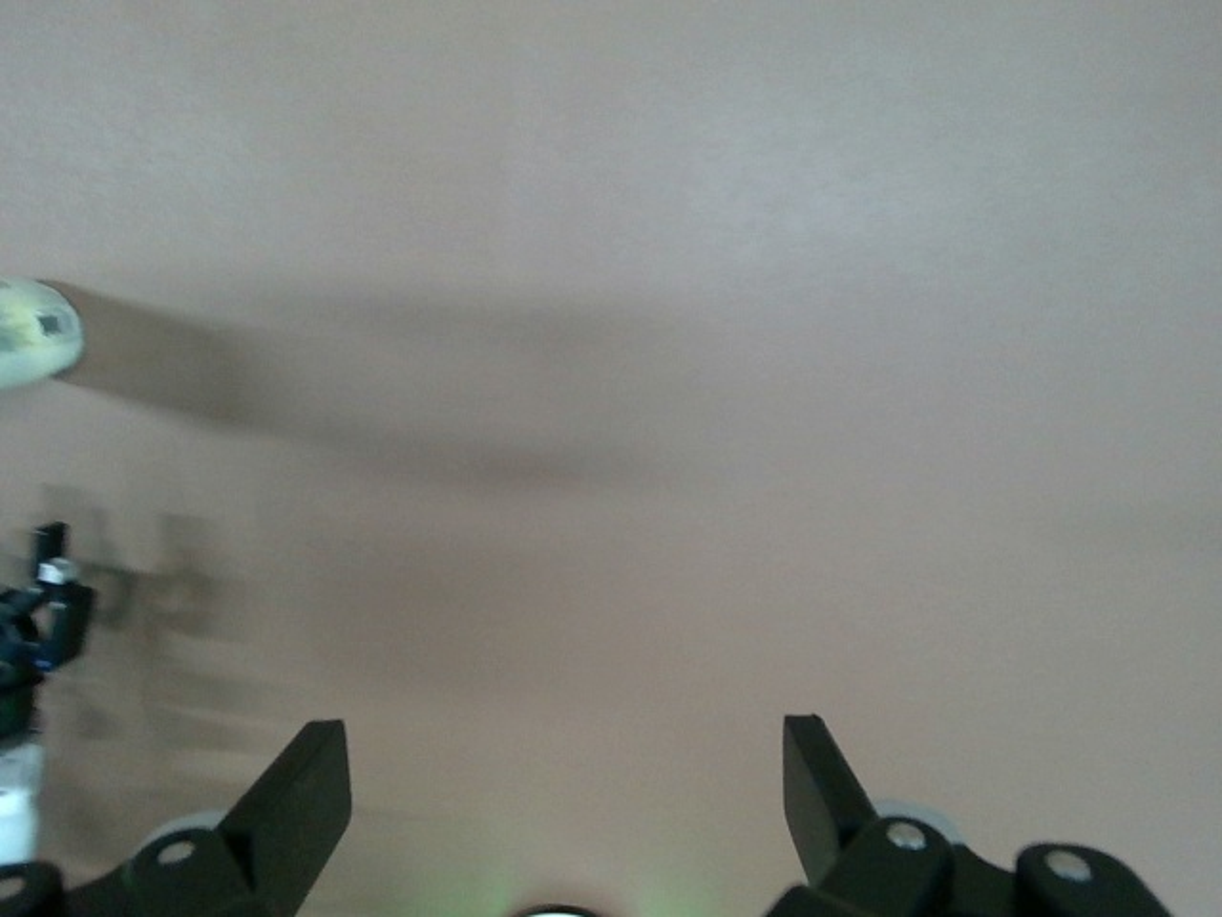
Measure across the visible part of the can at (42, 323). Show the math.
Real span ≈ 6.8 cm
Opposite edges: (42, 283), (42, 379)
Span in the image = 379 − 283 = 96 px
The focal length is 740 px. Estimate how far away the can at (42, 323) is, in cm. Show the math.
Distance = focal length × real span / span in the image = 740 × 6.8 / 96 = 52.4 cm
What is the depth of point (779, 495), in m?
0.553
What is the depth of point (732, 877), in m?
0.655
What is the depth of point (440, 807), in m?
0.651
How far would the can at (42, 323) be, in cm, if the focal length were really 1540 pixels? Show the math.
Distance = focal length × real span / span in the image = 1540 × 6.8 / 96 = 109.1 cm
